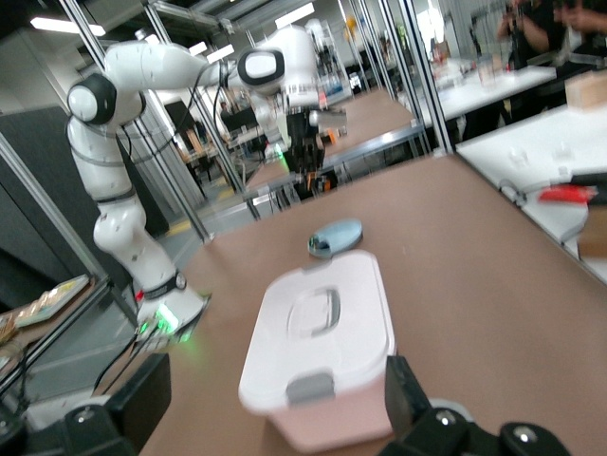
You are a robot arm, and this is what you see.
[request] Of point (171, 68) and the box at (323, 351), which sits deeper in the scene?
[reply] point (171, 68)
[request] Depth estimate for point (413, 326), please. Measure in m.
[reply] about 0.713 m
[request] Depth of point (259, 84) from the viewer in m?
[reply] about 0.768 m
[request] Length of the straight line joining point (413, 326) and the box at (323, 351) in m?
[reply] about 0.259 m
[request] What's the camera-distance offset of point (153, 86) beyond point (487, 358) in m?
[reply] about 0.239 m
[request] Who is nearer to the camera, point (333, 313) or point (214, 76)?
[reply] point (333, 313)
[request] How much distance lies between point (333, 313) and point (259, 84), point to point in m?
[reply] about 0.493 m
[request] Determine the distance from point (214, 76) to point (153, 86). Measure in m.
[reply] about 0.142 m
